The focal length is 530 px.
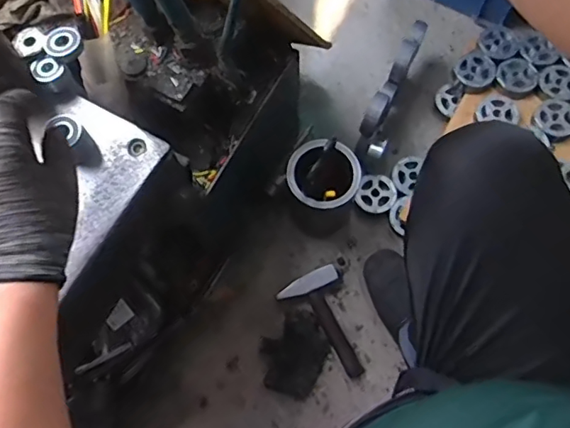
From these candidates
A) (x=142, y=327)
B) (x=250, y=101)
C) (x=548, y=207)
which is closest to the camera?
(x=548, y=207)

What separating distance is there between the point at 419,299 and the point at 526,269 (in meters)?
0.12

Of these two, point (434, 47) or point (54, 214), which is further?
point (434, 47)

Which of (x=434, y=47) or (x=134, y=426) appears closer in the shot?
(x=134, y=426)

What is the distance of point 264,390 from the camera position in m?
0.91

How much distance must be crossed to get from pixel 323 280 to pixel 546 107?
1.737 ft

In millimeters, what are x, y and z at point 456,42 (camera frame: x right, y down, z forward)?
(365, -364, 1113)

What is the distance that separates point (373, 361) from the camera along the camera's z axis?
0.93 meters

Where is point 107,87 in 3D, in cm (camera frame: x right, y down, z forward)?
(-22.1, -15.7, 66.6)

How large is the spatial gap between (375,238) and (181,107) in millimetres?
460

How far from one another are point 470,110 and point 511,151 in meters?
0.57

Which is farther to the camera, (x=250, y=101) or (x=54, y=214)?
(x=250, y=101)

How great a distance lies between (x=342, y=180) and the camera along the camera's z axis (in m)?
0.86

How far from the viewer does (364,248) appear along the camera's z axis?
99.0 cm

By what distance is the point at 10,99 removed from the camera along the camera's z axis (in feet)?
1.34

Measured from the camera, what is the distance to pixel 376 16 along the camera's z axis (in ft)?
3.87

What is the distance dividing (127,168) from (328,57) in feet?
2.26

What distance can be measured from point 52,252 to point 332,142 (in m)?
0.52

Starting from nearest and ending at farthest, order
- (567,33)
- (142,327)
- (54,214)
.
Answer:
1. (567,33)
2. (54,214)
3. (142,327)

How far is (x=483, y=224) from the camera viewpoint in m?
0.53

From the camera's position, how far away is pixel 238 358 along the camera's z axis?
920 millimetres

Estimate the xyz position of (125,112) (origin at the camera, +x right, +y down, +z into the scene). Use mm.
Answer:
(-206, -131, 688)

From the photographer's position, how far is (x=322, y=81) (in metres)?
1.13
